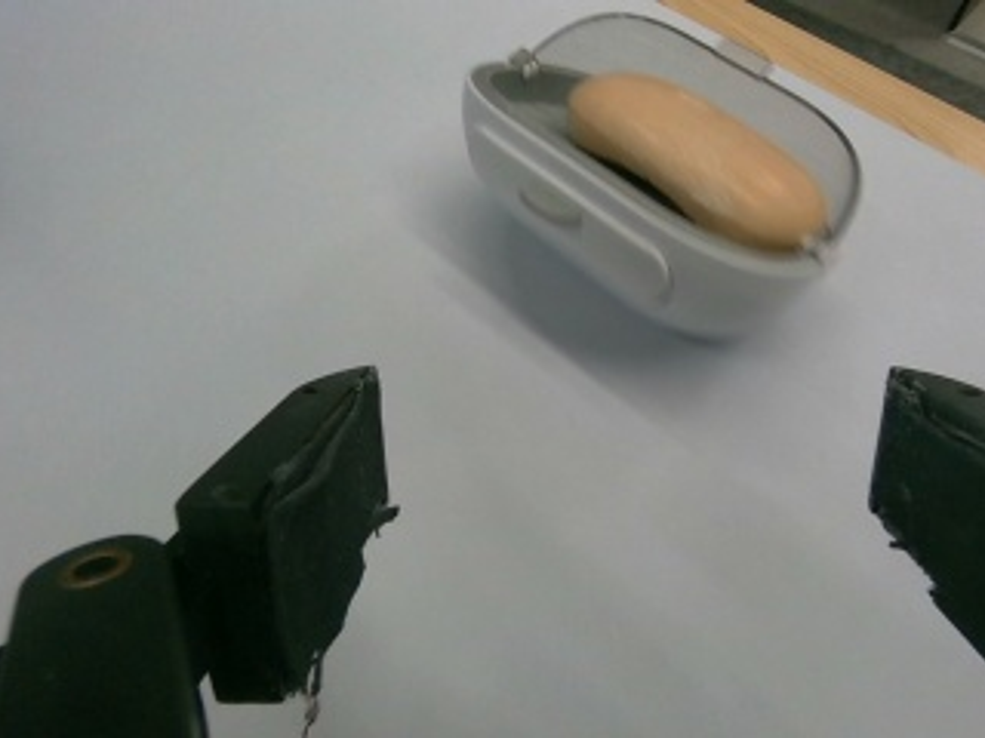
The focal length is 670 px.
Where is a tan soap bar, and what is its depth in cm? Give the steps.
Position in the image: (641, 121)
Endpoints: (583, 82), (811, 233)
Span in pixels = √((811 − 583)² + (233 − 82)²) = 273 px
Real span ≈ 8.2 cm
Distance = focal length × real span ÷ span in pixels = 670 × 8.2 ÷ 273 = 20.1 cm
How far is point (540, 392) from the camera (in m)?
0.218
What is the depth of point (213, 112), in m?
0.281
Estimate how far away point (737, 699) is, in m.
0.174
